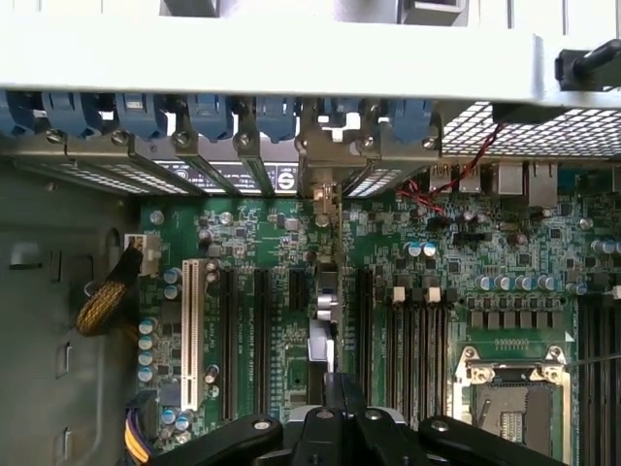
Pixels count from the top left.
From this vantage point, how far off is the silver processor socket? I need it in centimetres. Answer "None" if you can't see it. ~23.6 cm
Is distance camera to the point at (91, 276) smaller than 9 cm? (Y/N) N
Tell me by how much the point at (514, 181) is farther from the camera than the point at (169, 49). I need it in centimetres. ~13.1 cm
